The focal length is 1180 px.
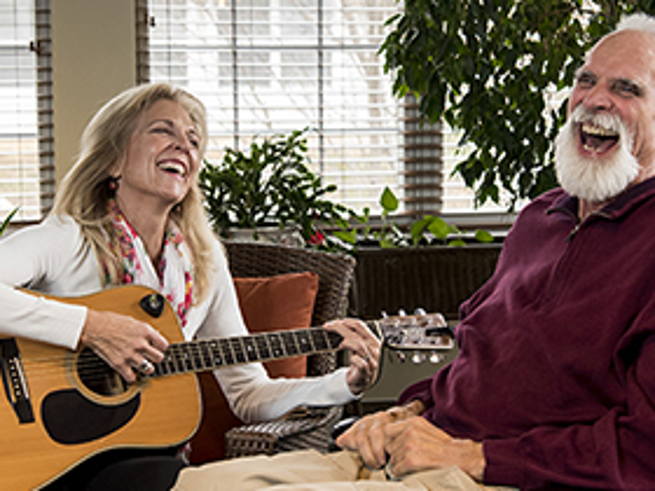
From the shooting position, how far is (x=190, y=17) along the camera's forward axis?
3888 millimetres

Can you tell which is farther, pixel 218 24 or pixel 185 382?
pixel 218 24

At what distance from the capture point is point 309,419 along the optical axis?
2157 millimetres

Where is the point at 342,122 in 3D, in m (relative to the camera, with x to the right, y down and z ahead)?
(0.05, -0.42, 4.04)

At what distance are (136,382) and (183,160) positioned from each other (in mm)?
431

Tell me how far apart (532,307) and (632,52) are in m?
0.43

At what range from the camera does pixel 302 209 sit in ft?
11.9

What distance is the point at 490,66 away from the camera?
10.5 feet

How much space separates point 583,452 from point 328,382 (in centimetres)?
62

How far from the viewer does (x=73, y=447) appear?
1.79 m

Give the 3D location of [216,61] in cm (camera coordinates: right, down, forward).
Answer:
(-37, -61, 392)

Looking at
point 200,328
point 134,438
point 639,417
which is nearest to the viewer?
point 639,417

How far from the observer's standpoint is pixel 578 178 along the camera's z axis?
1799 mm

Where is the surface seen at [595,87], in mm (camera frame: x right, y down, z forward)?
(422, -249, 1855)

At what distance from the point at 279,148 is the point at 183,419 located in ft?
6.15

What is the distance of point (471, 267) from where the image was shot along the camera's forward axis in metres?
3.77

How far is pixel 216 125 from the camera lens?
3967 mm

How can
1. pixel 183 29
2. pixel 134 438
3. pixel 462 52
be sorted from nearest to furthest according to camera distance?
pixel 134 438, pixel 462 52, pixel 183 29

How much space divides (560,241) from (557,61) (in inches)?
56.6

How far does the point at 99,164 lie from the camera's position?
2.11 meters

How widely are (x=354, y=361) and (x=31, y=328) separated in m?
0.54

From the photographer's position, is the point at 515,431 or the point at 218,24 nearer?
the point at 515,431

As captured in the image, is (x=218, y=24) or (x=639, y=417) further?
(x=218, y=24)
